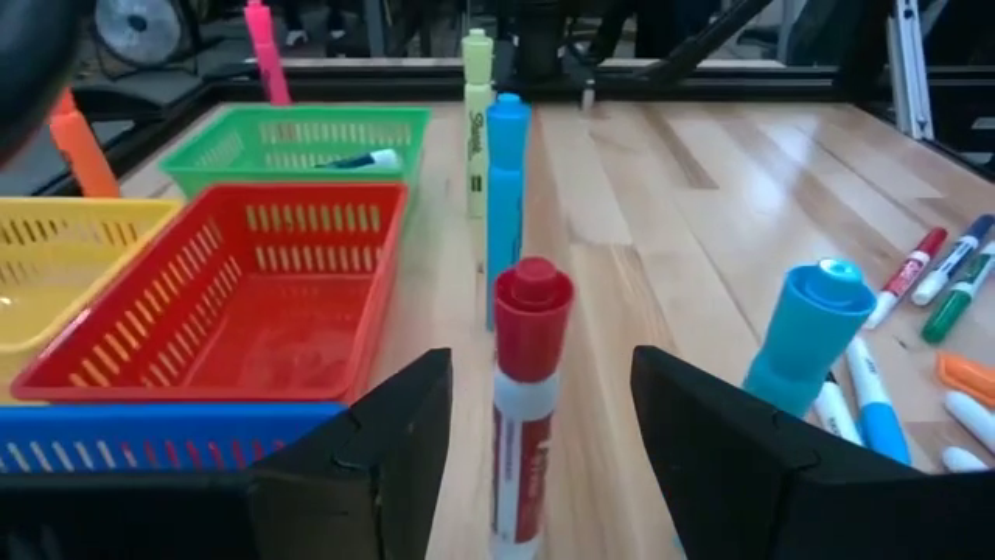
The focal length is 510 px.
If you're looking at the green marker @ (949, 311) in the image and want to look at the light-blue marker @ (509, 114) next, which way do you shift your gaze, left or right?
left
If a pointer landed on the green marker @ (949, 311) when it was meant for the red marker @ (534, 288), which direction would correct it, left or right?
left
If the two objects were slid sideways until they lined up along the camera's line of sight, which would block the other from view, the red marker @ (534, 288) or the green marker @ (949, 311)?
the red marker
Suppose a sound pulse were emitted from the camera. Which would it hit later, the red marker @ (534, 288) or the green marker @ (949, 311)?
the green marker
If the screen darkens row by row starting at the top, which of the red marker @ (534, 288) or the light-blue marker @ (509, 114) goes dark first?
the light-blue marker
